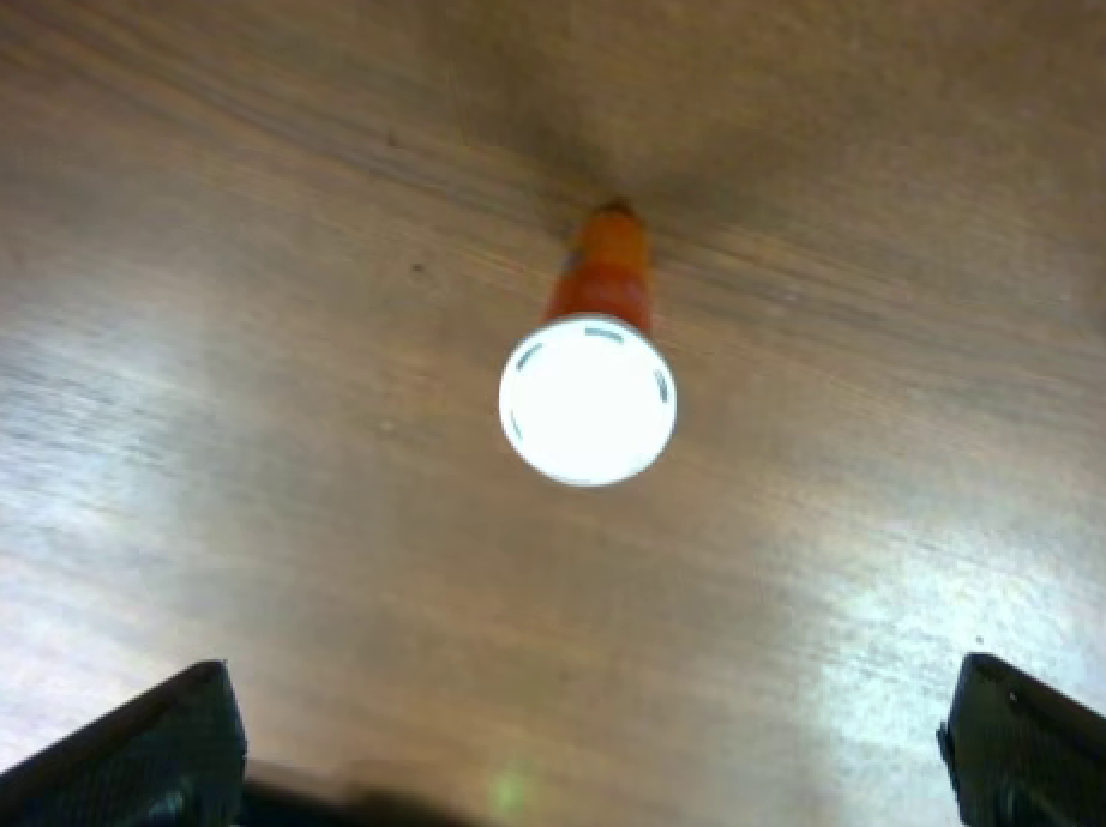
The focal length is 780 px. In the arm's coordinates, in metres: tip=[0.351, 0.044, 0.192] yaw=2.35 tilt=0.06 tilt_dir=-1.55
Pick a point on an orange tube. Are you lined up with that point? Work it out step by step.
Orange tube: at (608, 284)
Going straight down, the gripper lands at: (613, 463)
Gap right in the image: about -0.004 m
Gap up in the image: about 0.026 m
Image right, in the arm's axes = (cos(yaw), sin(yaw)) = (cos(2.35), sin(2.35)) = (-0.703, 0.711)
Image up, in the arm's axes = (-sin(yaw), cos(yaw)) = (-0.711, -0.703)
Move = gap right * image right + gap up * image up = -0.004 * (-0.703, 0.711) + 0.026 * (-0.711, -0.703) = (-0.016, -0.021) m
New position = tip + move = (0.351, 0.044) + (-0.016, -0.021) = (0.335, 0.023) m
Length of the move = sqrt((-0.016)^2 + (-0.021)^2) = 0.026 m
Lined up (within 0.02 m)? 0.026 >= 0.02, so no
